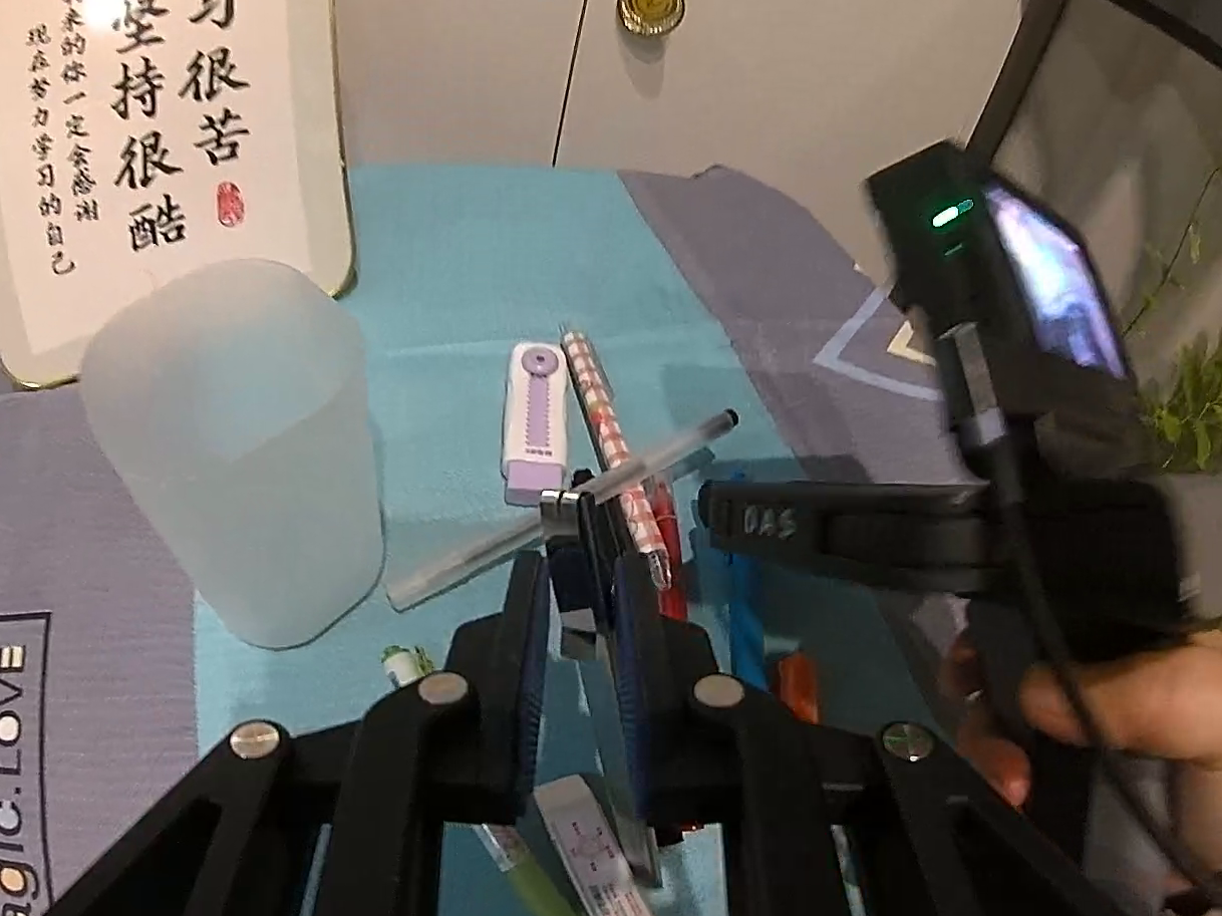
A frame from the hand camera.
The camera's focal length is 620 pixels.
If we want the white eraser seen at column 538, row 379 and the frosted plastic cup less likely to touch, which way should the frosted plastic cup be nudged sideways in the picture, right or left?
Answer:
left
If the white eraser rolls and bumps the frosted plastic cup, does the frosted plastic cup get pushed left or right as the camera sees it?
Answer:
left
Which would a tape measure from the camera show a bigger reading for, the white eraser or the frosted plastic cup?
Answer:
the white eraser
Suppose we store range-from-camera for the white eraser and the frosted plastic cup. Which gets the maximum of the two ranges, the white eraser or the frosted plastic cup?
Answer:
the white eraser
